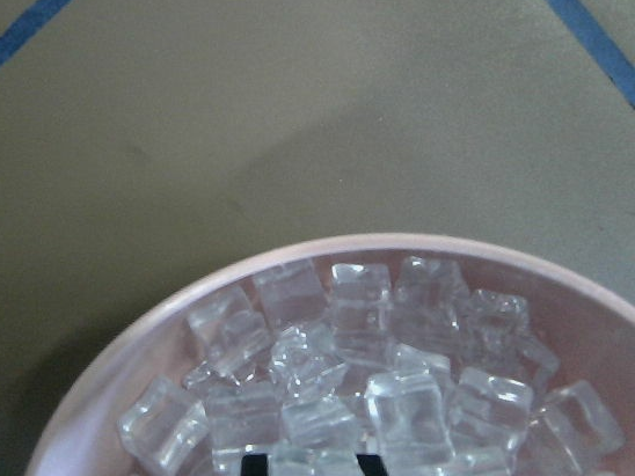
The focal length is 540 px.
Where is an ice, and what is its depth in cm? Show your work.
Location: (165, 424)
Endpoints: (136, 403), (191, 451)
Apparent size = √((191 - 136)² + (451 - 403)²) = 73 px
Actual size ≈ 2.5 cm
Distance = focal length × actual size / apparent size = 540 × 2.5 / 73 = 18.5 cm
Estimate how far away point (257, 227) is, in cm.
22.9
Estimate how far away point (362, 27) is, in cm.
21.9
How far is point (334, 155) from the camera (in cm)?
22.5
